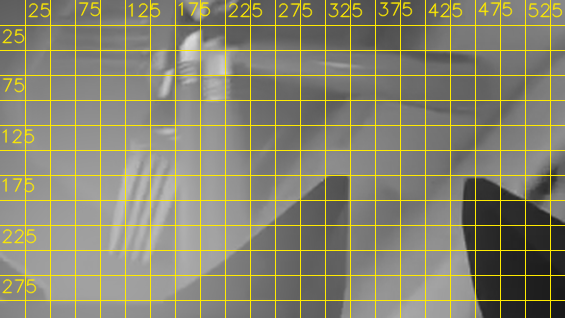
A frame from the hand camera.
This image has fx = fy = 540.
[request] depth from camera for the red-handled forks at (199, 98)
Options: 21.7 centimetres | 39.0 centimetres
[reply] 21.7 centimetres
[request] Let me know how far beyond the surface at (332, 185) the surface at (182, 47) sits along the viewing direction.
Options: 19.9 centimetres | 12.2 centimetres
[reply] 12.2 centimetres
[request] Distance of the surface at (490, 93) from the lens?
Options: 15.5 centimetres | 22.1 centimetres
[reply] 15.5 centimetres
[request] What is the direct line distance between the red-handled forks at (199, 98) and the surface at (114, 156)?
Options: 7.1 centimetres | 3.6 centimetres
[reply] 7.1 centimetres
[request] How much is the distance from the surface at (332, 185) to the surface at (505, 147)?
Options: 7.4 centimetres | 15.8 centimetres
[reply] 15.8 centimetres
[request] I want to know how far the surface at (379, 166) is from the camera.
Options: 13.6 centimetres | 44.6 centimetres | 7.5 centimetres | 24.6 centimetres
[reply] 24.6 centimetres
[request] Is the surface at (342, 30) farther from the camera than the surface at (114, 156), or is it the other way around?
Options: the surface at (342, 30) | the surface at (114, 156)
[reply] the surface at (114, 156)
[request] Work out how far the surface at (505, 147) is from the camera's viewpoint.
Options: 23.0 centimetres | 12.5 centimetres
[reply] 23.0 centimetres
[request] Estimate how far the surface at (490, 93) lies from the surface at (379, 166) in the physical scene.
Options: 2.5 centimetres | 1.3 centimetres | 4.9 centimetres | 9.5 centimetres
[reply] 9.5 centimetres
